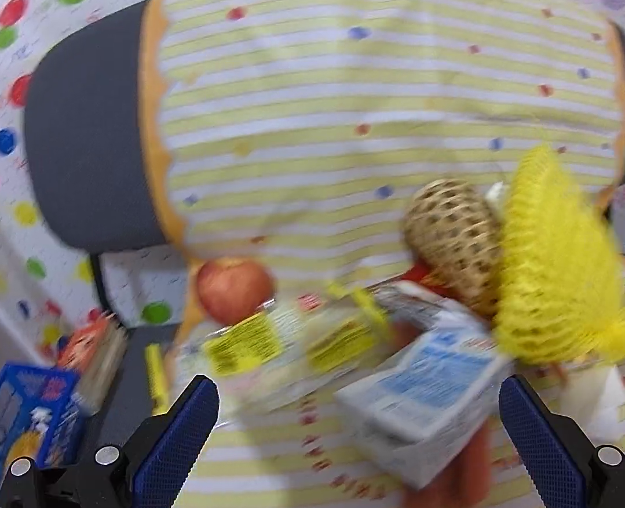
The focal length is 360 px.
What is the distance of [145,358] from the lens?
33.4 centimetres

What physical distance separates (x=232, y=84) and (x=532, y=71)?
1.040ft

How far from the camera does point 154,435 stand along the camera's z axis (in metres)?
0.076

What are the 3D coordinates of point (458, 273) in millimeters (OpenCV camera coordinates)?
(115, 14, 267)

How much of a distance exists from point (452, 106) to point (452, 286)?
178 mm

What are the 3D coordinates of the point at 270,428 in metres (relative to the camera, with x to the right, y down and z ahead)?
(-0.034, 0.130, 0.246)

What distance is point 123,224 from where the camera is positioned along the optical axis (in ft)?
1.149

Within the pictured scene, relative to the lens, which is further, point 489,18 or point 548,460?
point 489,18

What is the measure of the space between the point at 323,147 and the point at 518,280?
0.672ft

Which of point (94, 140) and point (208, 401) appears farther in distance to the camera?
point (94, 140)

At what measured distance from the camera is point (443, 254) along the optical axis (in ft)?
0.952

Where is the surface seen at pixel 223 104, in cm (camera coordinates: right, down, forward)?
(-8.5, -13.8, 30.5)

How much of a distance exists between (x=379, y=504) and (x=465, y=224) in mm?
226

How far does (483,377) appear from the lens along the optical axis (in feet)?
0.578

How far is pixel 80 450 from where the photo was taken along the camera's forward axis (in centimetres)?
23.4

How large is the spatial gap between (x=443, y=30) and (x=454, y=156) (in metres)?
0.135

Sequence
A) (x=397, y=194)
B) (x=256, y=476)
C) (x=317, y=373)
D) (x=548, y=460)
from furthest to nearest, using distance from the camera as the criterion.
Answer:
(x=397, y=194), (x=317, y=373), (x=256, y=476), (x=548, y=460)

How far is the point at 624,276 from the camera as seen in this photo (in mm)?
328

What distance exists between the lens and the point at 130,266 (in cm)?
46.9

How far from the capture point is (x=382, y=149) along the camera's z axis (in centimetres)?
32.4

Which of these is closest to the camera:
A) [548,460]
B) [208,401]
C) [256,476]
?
[548,460]

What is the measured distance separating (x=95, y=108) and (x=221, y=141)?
0.154 m

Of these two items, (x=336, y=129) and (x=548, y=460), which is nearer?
(x=548, y=460)
